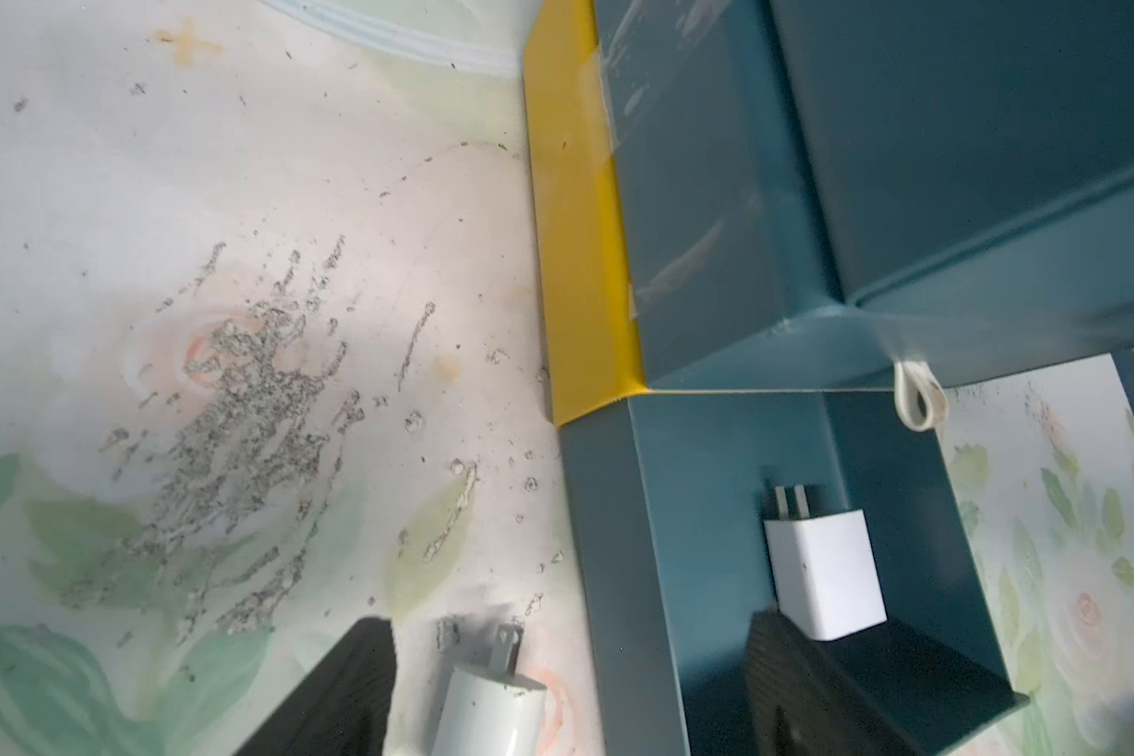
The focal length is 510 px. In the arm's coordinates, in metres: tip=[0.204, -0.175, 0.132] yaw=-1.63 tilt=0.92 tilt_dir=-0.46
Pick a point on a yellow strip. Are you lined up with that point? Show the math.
Yellow strip: pixel (584, 199)
Going straight down, the gripper lands at: (427, 571)
Error right in the image ~ 0.037 m
Error up in the image ~ 0.132 m
Image right, in the arm's axes = (cos(yaw), sin(yaw)) = (cos(-1.63), sin(-1.63)) = (-0.059, -0.998)
Image up, in the arm's axes = (-sin(yaw), cos(yaw)) = (0.998, -0.059)
Move = error right * image right + error up * image up = 0.037 * (-0.059, -0.998) + 0.132 * (0.998, -0.059) = (0.130, -0.045) m
New position = tip + move = (0.204, -0.175) + (0.130, -0.045) = (0.334, -0.220) m
Distance to move = sqrt(0.130**2 + (-0.045)**2) = 0.138 m
Lined up (within 0.02 m)? 0.138 >= 0.02, so no
